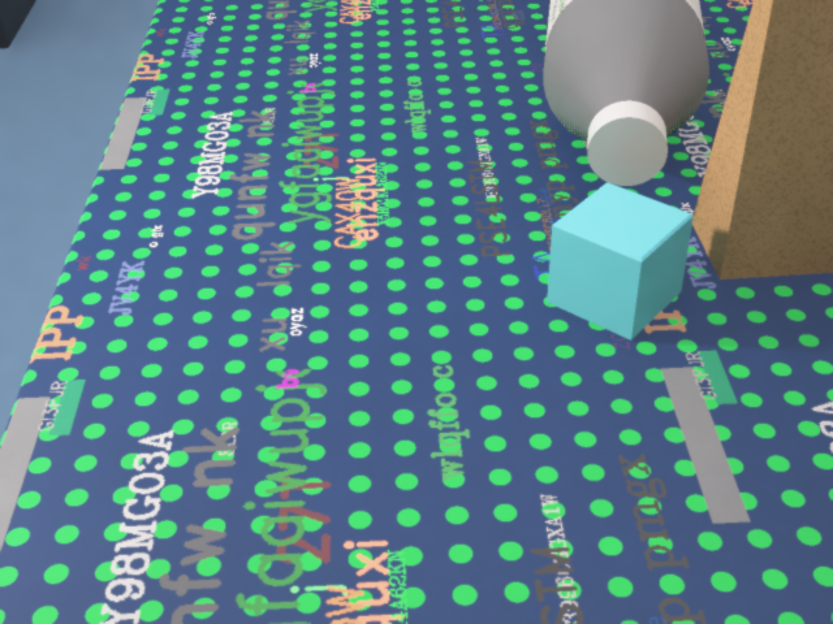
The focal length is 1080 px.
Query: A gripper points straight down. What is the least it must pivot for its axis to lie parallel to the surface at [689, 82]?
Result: 14°
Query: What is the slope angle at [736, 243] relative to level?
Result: 90°
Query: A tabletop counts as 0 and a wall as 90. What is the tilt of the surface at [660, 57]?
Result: 40°
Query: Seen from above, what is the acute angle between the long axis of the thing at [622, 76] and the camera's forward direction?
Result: 9°
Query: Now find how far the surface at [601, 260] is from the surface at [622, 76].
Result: 96 millimetres
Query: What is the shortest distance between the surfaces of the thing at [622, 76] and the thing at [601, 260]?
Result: 22 millimetres
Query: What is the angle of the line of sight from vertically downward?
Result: 52°
